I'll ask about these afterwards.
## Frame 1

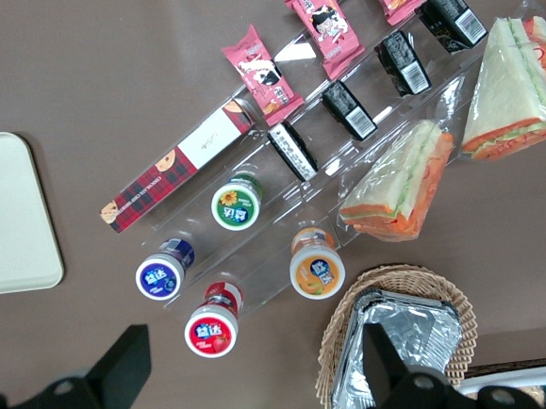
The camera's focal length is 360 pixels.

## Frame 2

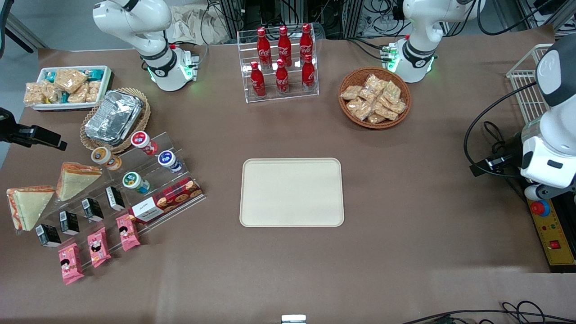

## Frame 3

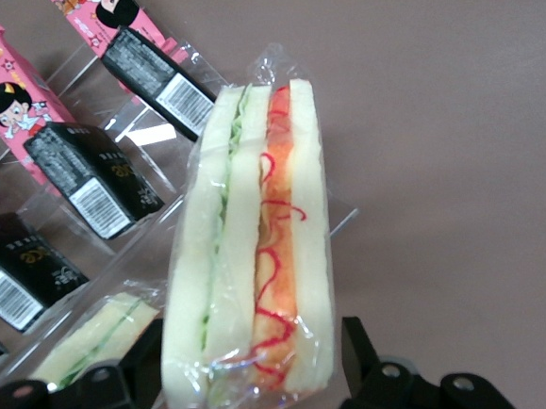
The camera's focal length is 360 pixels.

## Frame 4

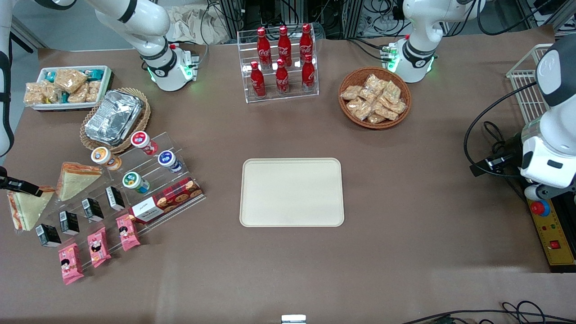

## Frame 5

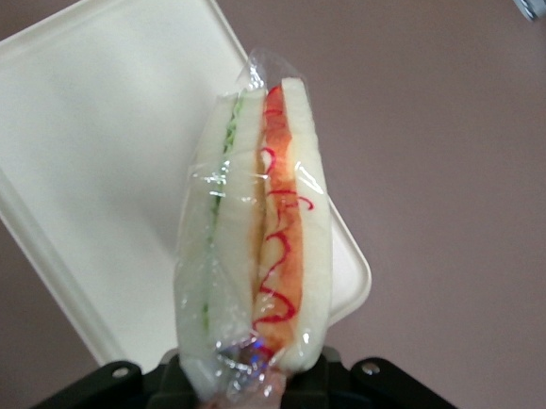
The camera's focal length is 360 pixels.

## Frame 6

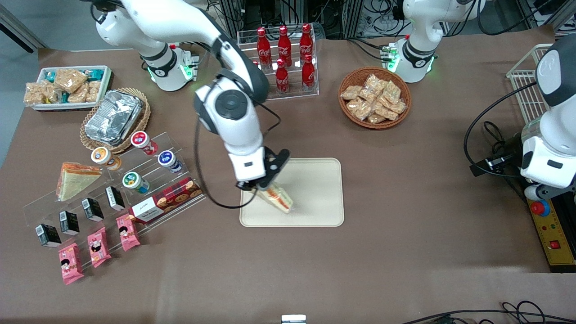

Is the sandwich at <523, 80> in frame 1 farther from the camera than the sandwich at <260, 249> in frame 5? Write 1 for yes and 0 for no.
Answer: 1
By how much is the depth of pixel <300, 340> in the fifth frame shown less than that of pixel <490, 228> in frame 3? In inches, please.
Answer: 9.7 inches
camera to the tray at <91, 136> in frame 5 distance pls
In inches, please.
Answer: approximately 13.4 inches
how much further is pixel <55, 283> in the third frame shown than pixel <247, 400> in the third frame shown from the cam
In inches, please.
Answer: approximately 5.2 inches
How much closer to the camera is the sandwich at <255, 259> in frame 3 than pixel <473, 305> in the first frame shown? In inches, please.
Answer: 19.1 inches
